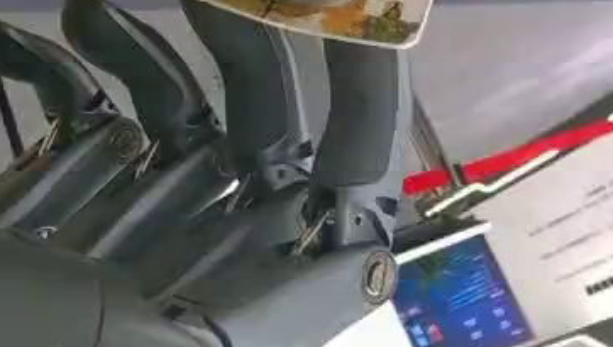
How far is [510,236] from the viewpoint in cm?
776.2

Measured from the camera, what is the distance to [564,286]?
752.6 centimetres

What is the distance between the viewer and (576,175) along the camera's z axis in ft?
24.176

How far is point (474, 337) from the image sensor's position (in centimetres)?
773.3

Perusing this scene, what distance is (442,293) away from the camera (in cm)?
781.5

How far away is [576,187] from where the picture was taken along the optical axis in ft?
24.210
